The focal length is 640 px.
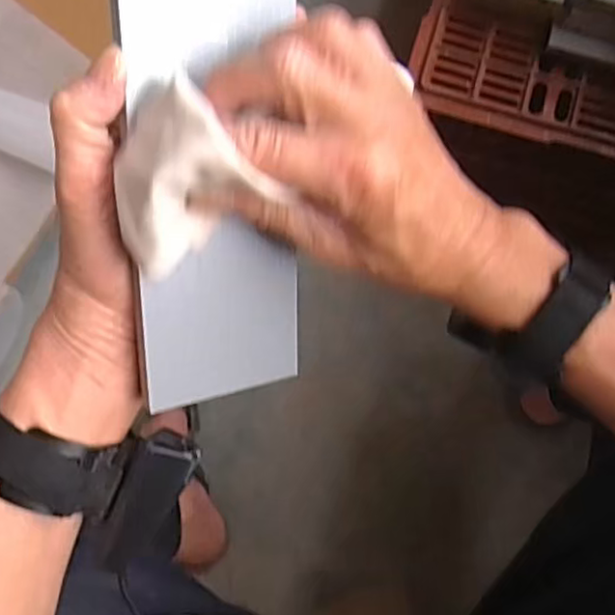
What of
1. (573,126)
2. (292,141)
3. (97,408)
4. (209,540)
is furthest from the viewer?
(209,540)

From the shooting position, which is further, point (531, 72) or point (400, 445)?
point (400, 445)

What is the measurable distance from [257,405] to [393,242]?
576 mm

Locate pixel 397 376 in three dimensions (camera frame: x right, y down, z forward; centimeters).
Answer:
(11.9, 8.8, 82.5)

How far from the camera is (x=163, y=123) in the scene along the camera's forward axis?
0.249 metres

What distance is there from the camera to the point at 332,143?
9.82 inches

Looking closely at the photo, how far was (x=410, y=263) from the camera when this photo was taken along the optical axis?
286 millimetres

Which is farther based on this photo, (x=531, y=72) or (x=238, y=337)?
(x=531, y=72)

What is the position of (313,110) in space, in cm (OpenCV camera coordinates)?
(0.3, -8.0, 25.4)

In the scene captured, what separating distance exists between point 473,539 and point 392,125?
63.6 cm

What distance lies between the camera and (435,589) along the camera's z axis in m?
0.754

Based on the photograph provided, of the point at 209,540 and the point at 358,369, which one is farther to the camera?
the point at 358,369

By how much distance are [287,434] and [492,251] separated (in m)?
0.575

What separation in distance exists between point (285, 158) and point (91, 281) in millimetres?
109

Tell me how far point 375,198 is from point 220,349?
0.394ft

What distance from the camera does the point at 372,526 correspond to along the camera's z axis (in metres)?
0.792

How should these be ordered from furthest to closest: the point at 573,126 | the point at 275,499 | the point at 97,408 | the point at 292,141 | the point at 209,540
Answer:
1. the point at 275,499
2. the point at 209,540
3. the point at 573,126
4. the point at 97,408
5. the point at 292,141

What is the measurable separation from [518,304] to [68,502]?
8.97 inches

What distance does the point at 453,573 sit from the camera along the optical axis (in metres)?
0.757

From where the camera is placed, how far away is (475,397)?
797 mm

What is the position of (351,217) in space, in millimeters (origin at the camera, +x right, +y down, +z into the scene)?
(19, -37, 261)

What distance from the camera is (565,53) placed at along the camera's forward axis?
0.618 meters

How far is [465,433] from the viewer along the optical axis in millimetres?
796
